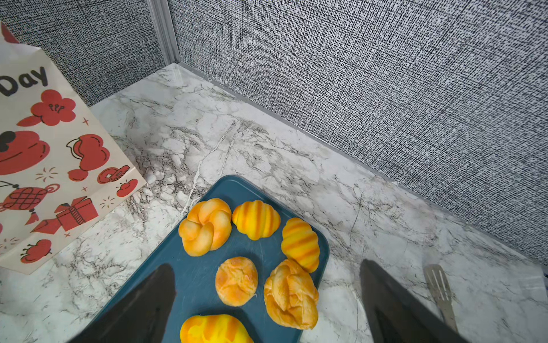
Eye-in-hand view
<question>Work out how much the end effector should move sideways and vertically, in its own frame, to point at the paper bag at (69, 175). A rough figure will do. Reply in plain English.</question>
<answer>Move the gripper 282 mm left and 44 mm down.</answer>
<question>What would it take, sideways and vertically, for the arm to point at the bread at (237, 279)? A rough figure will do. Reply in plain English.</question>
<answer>Roughly 49 mm left and 193 mm down.</answer>
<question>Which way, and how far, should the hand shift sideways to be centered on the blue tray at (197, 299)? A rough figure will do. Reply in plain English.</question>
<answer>Close to 115 mm left.</answer>
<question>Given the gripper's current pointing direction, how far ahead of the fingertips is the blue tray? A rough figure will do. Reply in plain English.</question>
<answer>Around 125 mm forward.</answer>
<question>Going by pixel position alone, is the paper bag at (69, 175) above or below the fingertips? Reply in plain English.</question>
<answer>In the picture, the paper bag at (69, 175) is above the fingertips.</answer>
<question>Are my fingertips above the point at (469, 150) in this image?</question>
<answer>No.</answer>
